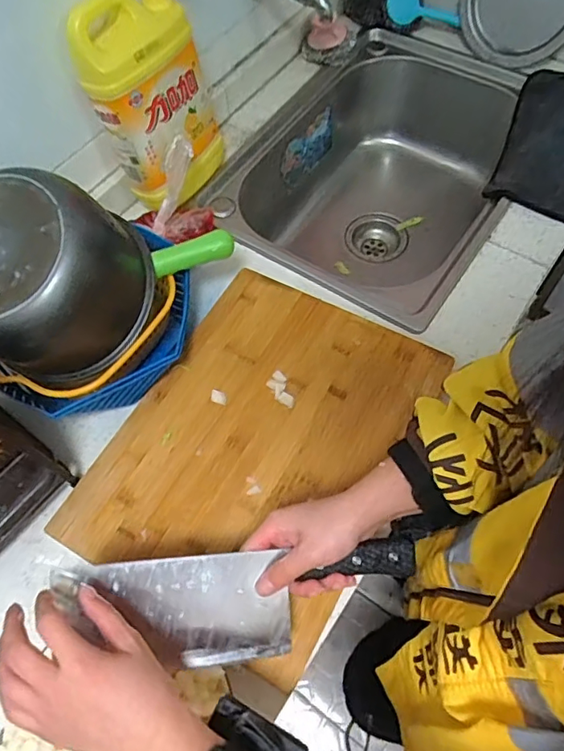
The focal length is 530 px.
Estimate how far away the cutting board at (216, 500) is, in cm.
56.6
